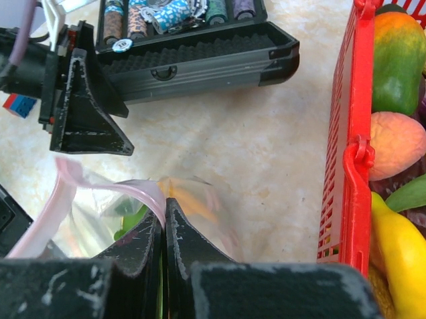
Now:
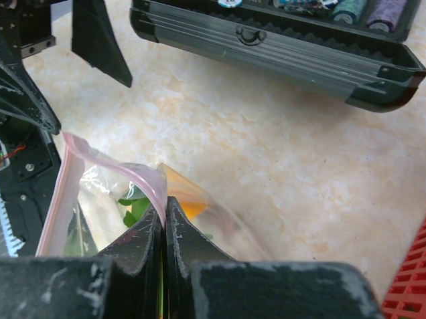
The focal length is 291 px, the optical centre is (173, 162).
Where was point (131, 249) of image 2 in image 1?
on the gripper
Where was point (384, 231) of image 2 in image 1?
[305, 161]
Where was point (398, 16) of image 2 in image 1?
[252, 3]
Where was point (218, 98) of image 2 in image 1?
[143, 106]
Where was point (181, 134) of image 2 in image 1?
hidden
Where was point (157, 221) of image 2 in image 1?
on the gripper
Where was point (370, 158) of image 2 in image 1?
[276, 111]
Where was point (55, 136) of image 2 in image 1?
[9, 189]
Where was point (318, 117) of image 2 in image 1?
[227, 93]
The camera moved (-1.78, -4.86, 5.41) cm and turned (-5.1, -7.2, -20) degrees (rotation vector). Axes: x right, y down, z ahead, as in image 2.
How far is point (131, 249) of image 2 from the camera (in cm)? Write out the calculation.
Same point in image 1: it moves with the camera, so can't triangulate
Depth by eye ~ 8.1 cm
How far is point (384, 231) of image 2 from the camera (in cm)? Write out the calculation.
Same point in image 1: (305, 161)
Lens distortion: small
With the camera's turn undone = (305, 161) rotated by (5.1, 7.2, 20) degrees = (347, 189)
Disparity in y = 189 - 231 = -42 px
Pixels from centre = 189 - 162 = 27 px
Depth = (focal length * move down - pixels from centre * move ahead) / disparity = (291 * (-4.86) - 27 * 5.41) / (-42) = (-1414.26 - 146.07) / (-42) = -1560.33 / (-42) = 37.2 cm
